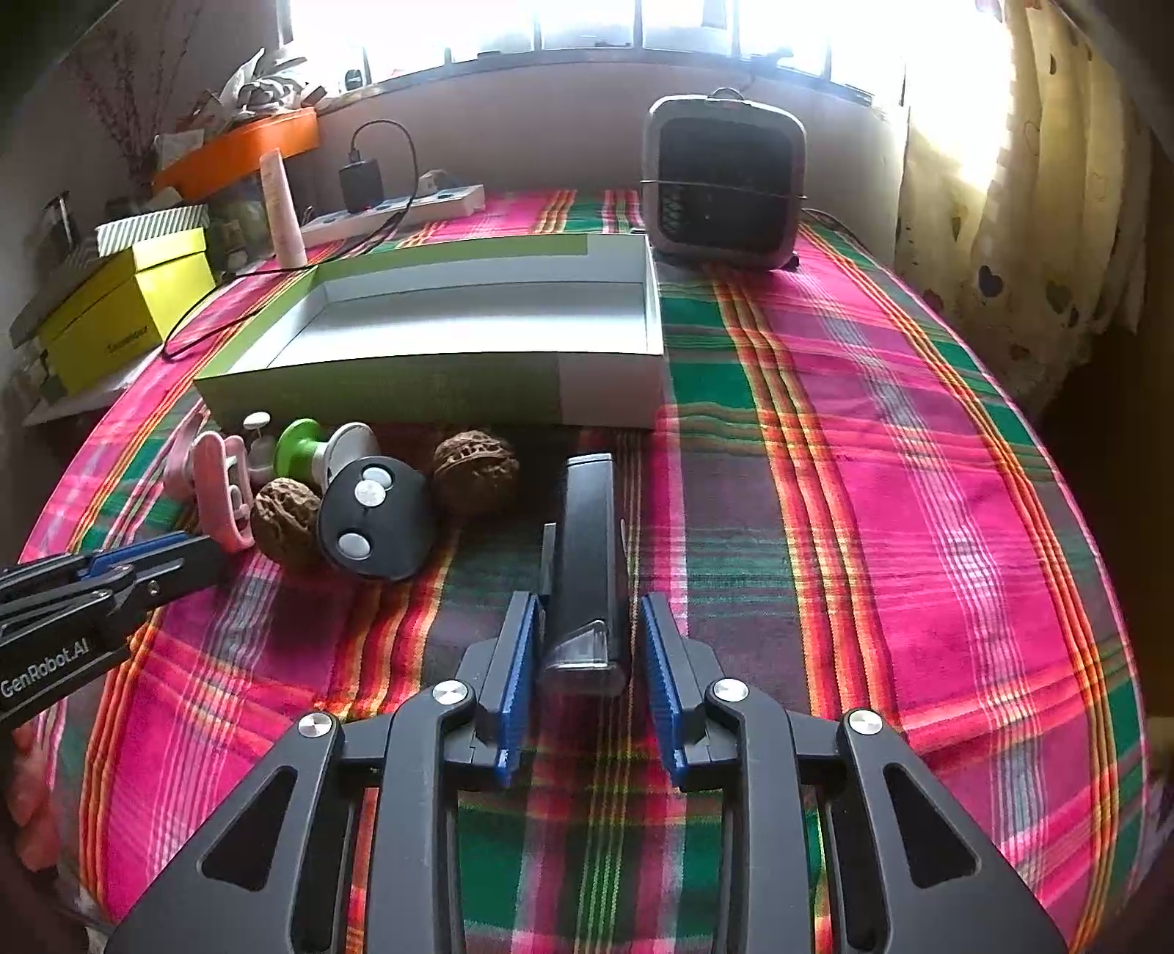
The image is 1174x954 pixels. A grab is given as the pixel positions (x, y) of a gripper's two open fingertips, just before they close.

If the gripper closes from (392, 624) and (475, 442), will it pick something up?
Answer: Yes

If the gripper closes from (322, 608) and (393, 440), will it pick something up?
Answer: Yes

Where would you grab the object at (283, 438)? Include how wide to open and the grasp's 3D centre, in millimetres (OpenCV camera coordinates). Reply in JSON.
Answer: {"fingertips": [[337, 611], [412, 440]], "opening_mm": 76, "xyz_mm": [-72, 8, 146]}

